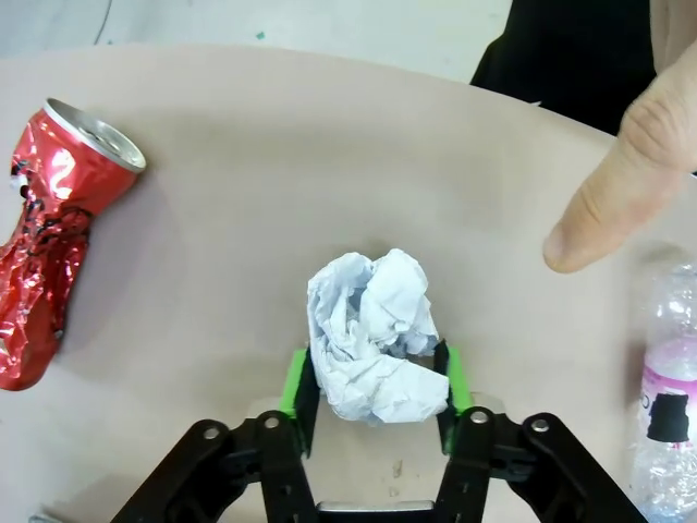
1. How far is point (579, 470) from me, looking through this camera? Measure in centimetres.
About 7.4 centimetres.
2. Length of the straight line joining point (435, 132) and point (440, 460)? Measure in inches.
approx 5.7 inches
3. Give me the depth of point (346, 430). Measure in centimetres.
Around 16.3 centimetres.
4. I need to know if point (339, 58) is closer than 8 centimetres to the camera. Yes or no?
no
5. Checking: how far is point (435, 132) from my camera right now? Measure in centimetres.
That's 15.0 centimetres.
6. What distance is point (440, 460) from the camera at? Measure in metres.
0.164 metres or so.
